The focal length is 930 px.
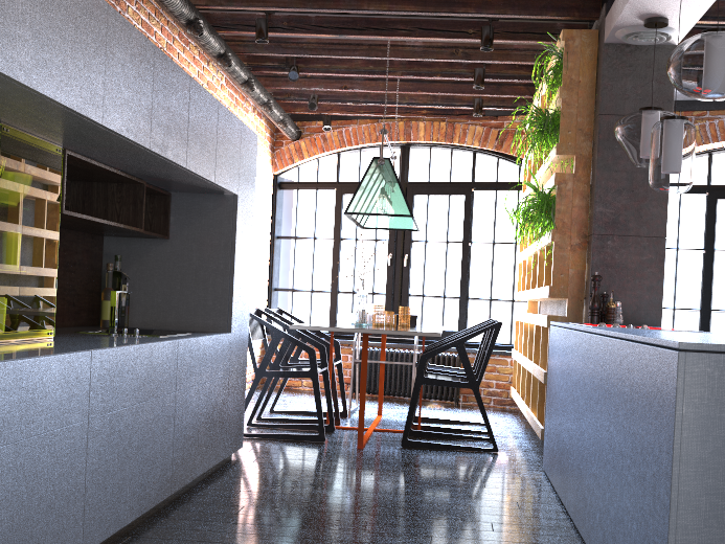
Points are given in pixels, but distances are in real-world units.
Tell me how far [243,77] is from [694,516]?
5253mm

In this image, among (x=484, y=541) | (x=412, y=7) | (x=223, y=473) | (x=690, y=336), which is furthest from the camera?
(x=412, y=7)

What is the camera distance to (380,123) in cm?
887

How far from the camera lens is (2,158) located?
3.05 metres

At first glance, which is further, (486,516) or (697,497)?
(486,516)

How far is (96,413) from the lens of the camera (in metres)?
3.03

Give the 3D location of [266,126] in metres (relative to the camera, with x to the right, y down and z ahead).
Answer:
(-0.91, -1.38, 8.92)

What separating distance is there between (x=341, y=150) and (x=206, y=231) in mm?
4354

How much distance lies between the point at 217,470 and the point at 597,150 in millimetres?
2711

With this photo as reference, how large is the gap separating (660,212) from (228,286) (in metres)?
2.41

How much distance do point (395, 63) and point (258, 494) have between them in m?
3.93

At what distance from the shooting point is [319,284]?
4573cm

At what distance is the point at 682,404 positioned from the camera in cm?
224

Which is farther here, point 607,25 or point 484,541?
point 607,25

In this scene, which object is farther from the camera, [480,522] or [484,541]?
[480,522]

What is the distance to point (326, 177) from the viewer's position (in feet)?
151

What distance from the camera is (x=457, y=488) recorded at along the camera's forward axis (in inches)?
179

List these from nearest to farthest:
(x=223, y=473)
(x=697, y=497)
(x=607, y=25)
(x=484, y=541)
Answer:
(x=697, y=497) → (x=484, y=541) → (x=223, y=473) → (x=607, y=25)

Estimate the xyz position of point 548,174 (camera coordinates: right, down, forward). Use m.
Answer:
(1.23, -0.65, 6.15)

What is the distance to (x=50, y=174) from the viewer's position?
3.41 meters

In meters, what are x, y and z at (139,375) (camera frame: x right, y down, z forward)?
(-0.82, 0.38, 3.44)

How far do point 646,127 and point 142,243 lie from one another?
263 cm

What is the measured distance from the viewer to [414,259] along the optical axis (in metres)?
45.9
